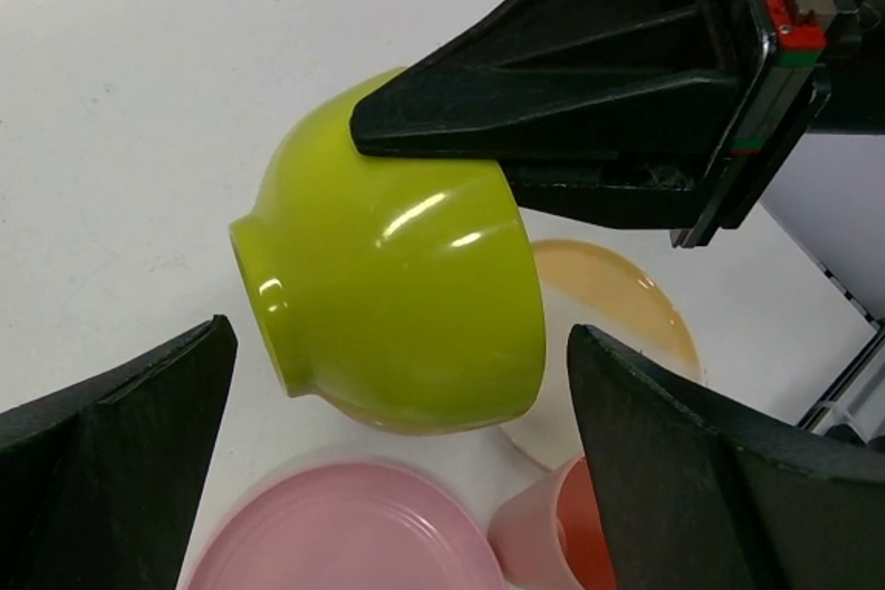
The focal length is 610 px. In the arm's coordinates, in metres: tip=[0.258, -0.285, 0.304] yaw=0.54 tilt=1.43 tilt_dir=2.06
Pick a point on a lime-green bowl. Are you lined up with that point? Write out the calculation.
Lime-green bowl: at (395, 290)
Spot straight below the gripper: (399, 334)
Gap right in the image ≈ -0.006 m
Gap up in the image ≈ 0.002 m
Image right, in the arm's axes = (cos(yaw), sin(yaw)) = (cos(0.54), sin(0.54)) = (0.858, 0.514)
Image up, in the arm's axes = (-sin(yaw), cos(yaw)) = (-0.514, 0.858)
Move = gap right * image right + gap up * image up = -0.006 * (0.858, 0.514) + 0.002 * (-0.514, 0.858) = (-0.006, -0.001) m
Target = tip + move = (0.258, -0.285) + (-0.006, -0.001) = (0.252, -0.286) m
Length of the move = sqrt((-0.006)^2 + (-0.001)^2) = 0.006 m
Lined up (within 0.02 m)? 0.006 < 0.02, so yes
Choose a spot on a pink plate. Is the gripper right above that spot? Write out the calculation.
Pink plate: at (342, 569)
Spot straight below the gripper: (399, 334)
Gap right in the image ≈ 0.038 m (as if seen from straight overhead; perspective puts the point's pixel left of the landing spot)
Gap up in the image ≈ -0.034 m
Image right, in the arm's axes = (cos(yaw), sin(yaw)) = (cos(0.54), sin(0.54)) = (0.858, 0.514)
Image up, in the arm's axes = (-sin(yaw), cos(yaw)) = (-0.514, 0.858)
Move = gap right * image right + gap up * image up = 0.038 * (0.858, 0.514) + (-0.034) * (-0.514, 0.858) = (0.050, -0.010) m
Target = tip + move = (0.258, -0.285) + (0.050, -0.010) = (0.308, -0.295) m
Length of the move = sqrt(0.050^2 + (-0.010)^2) = 0.051 m
Lined up (within 0.02 m)? 0.051 >= 0.02, so no
